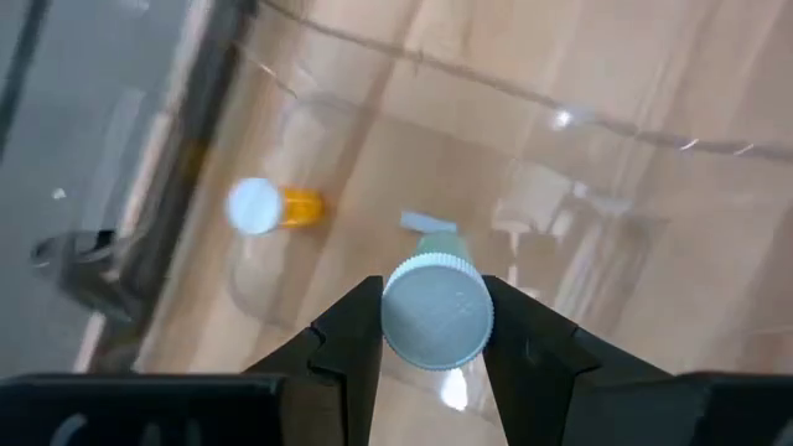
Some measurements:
Question: Would a robot be mistaken if it reported that the amber bottle at <274, 205> appears right of the white cap at <433, 325> in the camera image?
Answer: yes

Question: Relative to the white cap at <433, 325>, does the amber bottle at <274, 205> belong to the background or the foreground of the shot?
Answer: the background

Question: Turned a quarter turn clockwise, would the amber bottle at <274, 205> sit above the white cap at <433, 325> in the picture?
Answer: yes

Question: A scanner reads this picture one horizontal line at a time, beginning with the bottom line. Which of the white cap at <433, 325> or the amber bottle at <274, 205> does it reach first?
Answer: the white cap

